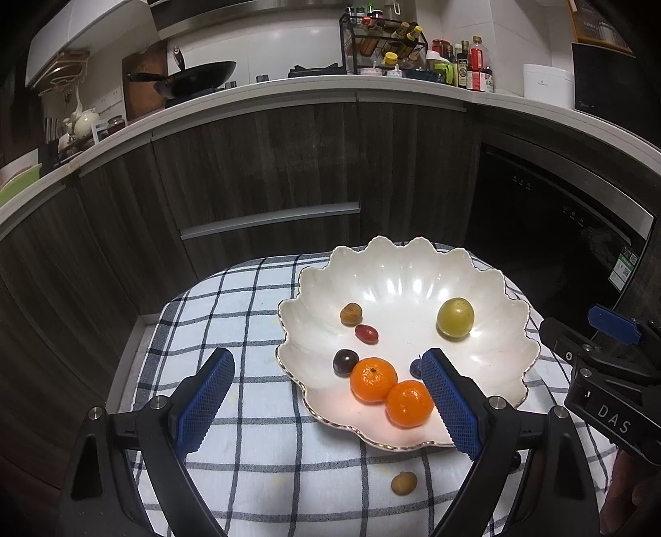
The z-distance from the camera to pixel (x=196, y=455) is 8 inches.
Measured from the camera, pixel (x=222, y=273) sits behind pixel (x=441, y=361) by 13 inches.
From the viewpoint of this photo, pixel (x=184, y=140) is 21 inches away.
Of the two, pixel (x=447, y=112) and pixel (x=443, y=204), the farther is pixel (x=443, y=204).
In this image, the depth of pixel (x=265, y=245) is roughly 32 inches.
